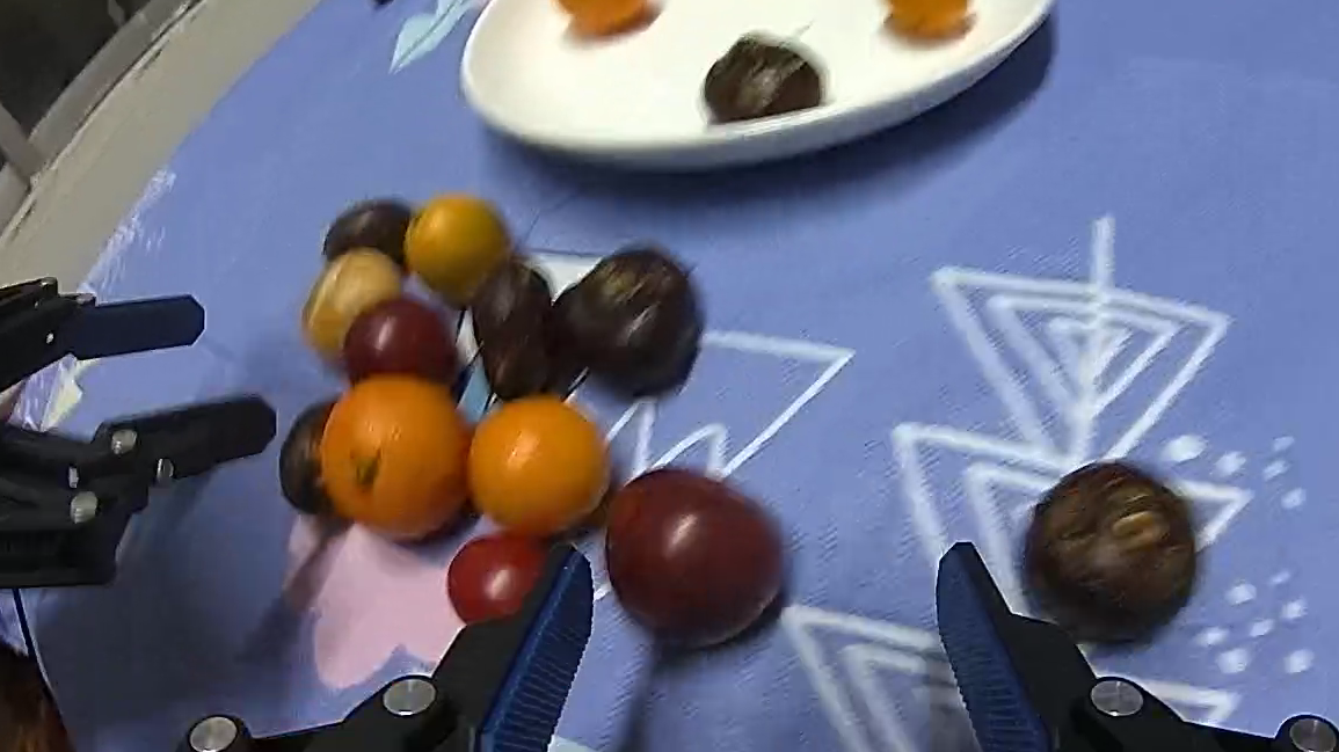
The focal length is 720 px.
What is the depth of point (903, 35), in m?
0.256
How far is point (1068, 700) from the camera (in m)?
0.076
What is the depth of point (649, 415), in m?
0.195
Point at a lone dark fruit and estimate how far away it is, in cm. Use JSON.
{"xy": [1112, 550], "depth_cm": 13.0}
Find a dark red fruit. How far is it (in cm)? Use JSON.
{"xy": [695, 556], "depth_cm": 13.7}
